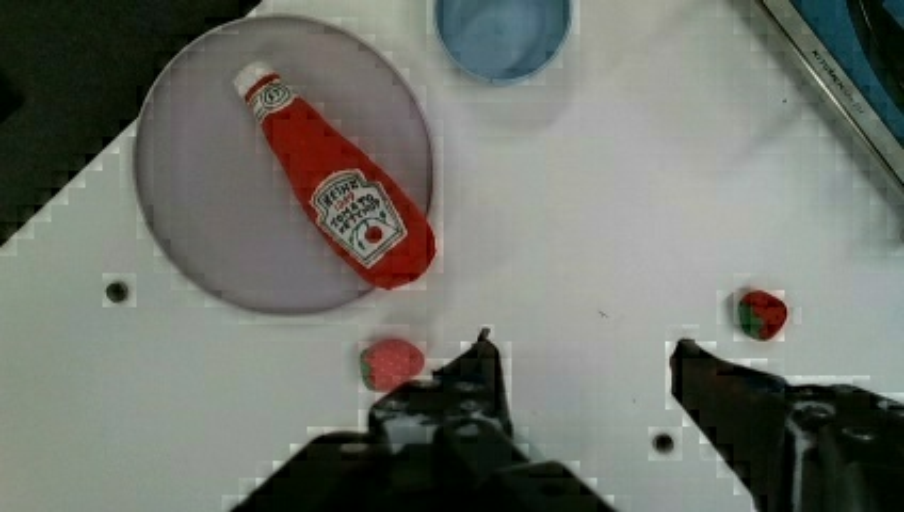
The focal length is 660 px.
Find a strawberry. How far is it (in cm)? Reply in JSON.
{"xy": [391, 363], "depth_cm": 54.3}
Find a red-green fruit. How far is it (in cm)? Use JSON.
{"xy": [762, 314], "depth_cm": 55.9}
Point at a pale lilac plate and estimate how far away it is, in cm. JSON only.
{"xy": [203, 214], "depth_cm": 53.8}
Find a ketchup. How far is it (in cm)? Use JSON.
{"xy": [342, 197], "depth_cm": 47.2}
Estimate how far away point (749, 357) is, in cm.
56.4
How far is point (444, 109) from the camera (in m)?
0.552
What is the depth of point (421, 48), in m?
0.551
